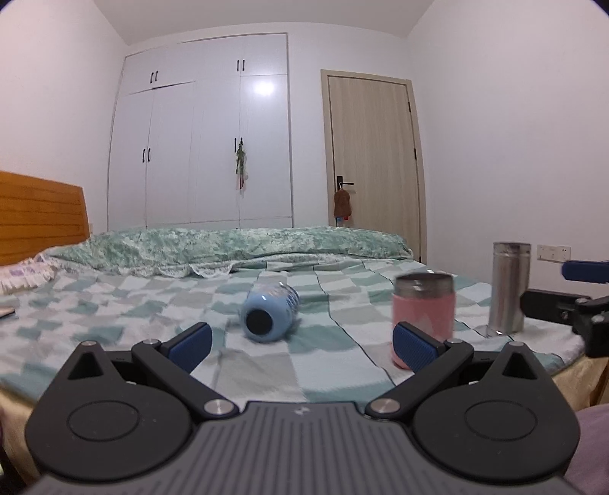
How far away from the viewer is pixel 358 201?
2444mm

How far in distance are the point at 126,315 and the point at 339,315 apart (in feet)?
1.570

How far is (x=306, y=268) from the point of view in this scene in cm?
110.9

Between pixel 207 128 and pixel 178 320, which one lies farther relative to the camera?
pixel 207 128

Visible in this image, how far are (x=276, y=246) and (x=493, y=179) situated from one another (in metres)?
1.565

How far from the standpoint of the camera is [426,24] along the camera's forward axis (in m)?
1.886

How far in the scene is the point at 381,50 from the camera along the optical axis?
2347 mm

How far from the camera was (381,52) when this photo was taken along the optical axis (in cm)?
234.9

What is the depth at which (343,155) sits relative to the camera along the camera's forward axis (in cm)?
239.8

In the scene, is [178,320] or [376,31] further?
[376,31]

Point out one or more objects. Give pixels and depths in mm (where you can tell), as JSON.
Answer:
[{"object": "checked bed sheet", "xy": [114, 305], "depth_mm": 628}, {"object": "pink cup", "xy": [423, 318], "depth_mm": 300}, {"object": "tall steel cup", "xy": [509, 288], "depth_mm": 336}, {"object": "light blue cup", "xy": [268, 314], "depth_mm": 433}, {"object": "folded green quilt", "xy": [228, 248], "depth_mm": 1190}, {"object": "wooden headboard", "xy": [38, 217]}]

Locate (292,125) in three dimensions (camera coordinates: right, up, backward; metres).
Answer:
(-0.099, 1.137, -2.327)

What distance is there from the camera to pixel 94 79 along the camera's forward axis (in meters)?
1.644

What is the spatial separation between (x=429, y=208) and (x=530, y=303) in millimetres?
2429

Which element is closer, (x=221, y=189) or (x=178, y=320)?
(x=178, y=320)

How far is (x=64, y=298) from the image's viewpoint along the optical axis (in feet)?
2.065

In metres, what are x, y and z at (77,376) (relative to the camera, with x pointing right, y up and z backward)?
(-0.074, -0.040, -0.064)

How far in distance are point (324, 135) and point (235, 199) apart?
0.959 m
